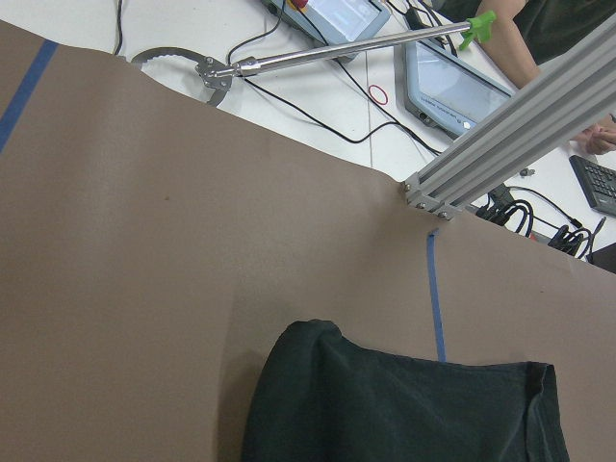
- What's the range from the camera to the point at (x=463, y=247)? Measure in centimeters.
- around 51.8 centimeters
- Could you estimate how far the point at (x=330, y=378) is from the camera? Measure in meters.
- around 0.329 meters
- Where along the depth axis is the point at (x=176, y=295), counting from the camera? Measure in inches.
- around 12.8 inches
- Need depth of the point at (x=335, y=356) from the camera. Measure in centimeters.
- around 34.5 centimeters
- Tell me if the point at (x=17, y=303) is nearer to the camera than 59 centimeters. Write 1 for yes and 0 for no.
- 1
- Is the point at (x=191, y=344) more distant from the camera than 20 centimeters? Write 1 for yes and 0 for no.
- 1
